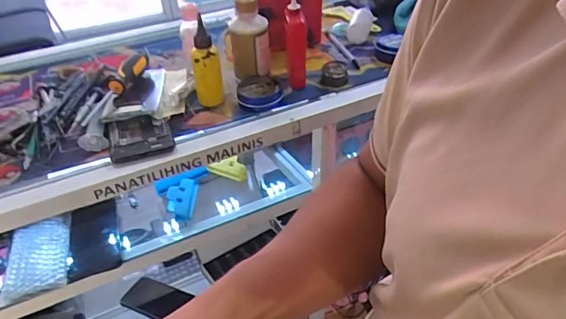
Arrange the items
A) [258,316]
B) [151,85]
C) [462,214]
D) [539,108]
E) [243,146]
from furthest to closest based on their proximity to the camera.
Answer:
[151,85] → [243,146] → [258,316] → [462,214] → [539,108]

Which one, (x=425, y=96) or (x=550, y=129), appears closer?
(x=550, y=129)

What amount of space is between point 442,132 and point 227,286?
0.180m

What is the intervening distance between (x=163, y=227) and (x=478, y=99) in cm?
94.2

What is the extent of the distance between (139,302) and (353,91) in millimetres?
799

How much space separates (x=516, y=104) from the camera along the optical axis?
0.200 m

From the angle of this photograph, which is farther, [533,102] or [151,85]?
[151,85]

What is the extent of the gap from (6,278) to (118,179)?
0.909 feet

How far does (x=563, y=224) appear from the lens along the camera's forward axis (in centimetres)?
17.1

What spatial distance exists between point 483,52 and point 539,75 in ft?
0.136

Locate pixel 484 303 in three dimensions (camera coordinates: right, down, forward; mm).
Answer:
(90, 64, 198)

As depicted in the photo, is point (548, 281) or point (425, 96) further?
point (425, 96)

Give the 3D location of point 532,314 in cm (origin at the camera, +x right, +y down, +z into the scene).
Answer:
(10.0, 6.2, 17.7)

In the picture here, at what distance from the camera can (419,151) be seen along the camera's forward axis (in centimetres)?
26.1

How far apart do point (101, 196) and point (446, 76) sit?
392mm

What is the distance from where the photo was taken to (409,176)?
26.6cm

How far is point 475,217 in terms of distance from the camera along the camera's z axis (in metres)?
0.210

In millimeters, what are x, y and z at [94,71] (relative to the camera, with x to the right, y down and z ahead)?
(-274, -128, 620)

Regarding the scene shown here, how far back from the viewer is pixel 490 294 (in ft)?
0.638

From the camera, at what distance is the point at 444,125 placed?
24.2cm

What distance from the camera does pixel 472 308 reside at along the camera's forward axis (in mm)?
204

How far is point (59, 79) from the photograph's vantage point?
59.6 centimetres

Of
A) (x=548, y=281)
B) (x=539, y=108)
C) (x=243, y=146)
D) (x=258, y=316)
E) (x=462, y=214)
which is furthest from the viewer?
(x=243, y=146)
